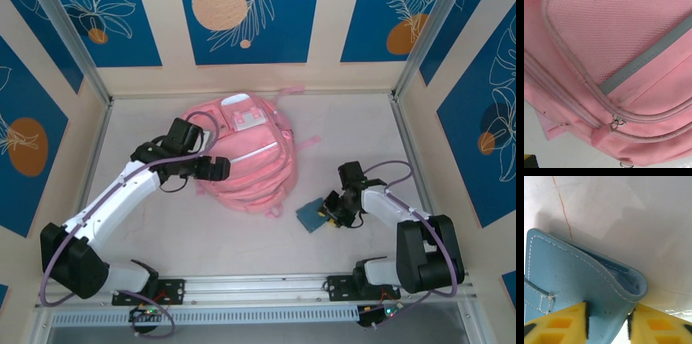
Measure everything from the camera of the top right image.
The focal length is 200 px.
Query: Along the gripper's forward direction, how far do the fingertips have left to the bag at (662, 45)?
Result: 92 mm
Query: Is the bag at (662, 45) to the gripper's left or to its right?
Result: right
